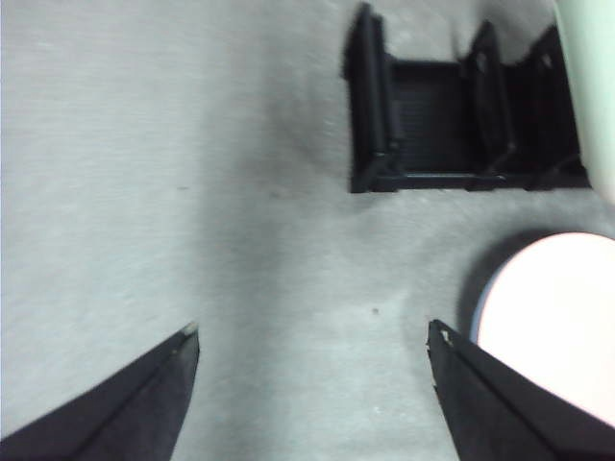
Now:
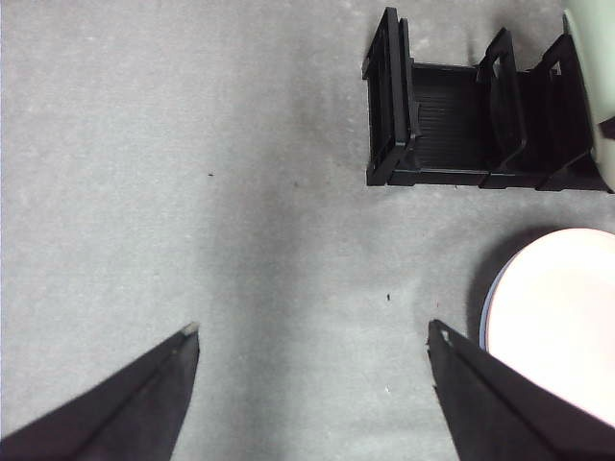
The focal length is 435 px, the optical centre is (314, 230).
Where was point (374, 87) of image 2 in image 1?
[353, 87]
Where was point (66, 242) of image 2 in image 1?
[30, 270]
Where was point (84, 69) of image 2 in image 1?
[39, 79]
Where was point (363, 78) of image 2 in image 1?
[341, 77]
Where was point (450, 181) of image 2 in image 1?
[435, 185]
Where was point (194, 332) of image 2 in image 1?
on the gripper
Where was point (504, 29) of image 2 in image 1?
[487, 22]
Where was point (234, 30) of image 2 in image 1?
[202, 29]
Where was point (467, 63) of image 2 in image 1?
[451, 57]
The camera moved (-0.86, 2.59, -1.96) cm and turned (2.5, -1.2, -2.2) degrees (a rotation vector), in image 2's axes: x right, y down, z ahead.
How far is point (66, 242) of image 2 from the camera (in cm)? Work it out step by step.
Same point in image 1: (30, 270)
Lens distortion: small
With the camera's turn undone = (30, 270) rotated by (-2.5, 1.2, 2.2) degrees = (40, 278)
Disparity in y = 278 − 242 = 36 px
Pixels from centre = 278 − 230 = 48 px
Depth = (focal length × move down − pixels from centre × move ahead) / disparity = (435 × 2.59 − 48 × (-1.96)) / 36 = (1126.65 − (-94.08)) / 36 = 1220.73 / 36 = 33.9 cm
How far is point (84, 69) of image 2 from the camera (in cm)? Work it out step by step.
Same point in image 1: (39, 79)
Lens distortion: small
With the camera's turn undone = (39, 79) rotated by (-2.5, 1.2, 2.2) degrees = (61, 92)
Disparity in x = 61 − 84 = -23 px
Pixels from centre = 61 − 314 = -253 px
Depth = (focal length × move right − pixels from centre × move ahead) / disparity = (435 × (-0.86) − (-253) × (-1.96)) / (-23) = (-374.1 − 495.88) / (-23) = -869.98 / (-23) = 37.8 cm
